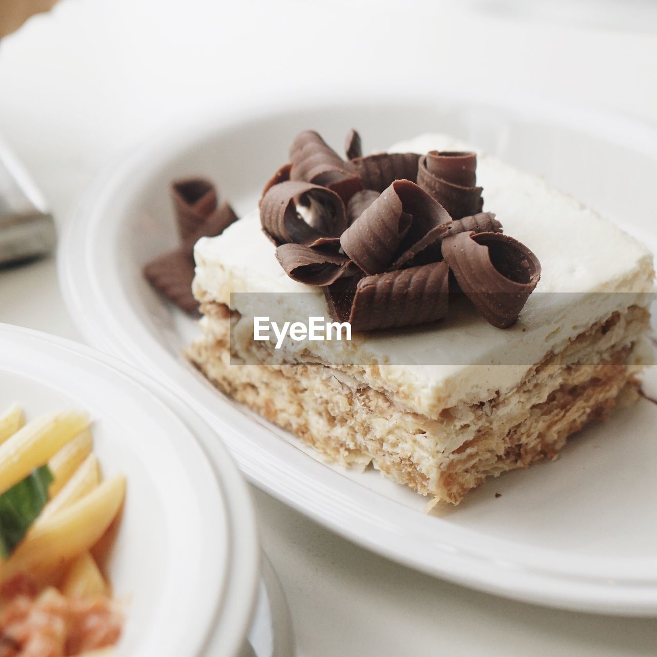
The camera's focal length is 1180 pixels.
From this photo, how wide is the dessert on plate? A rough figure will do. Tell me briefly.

82 millimetres wide.

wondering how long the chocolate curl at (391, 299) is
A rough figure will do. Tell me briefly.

Approximately 26 millimetres.

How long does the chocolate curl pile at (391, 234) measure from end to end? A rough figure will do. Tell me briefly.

66 millimetres end to end.

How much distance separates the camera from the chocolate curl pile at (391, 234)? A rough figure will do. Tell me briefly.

Maybe 263 millimetres.

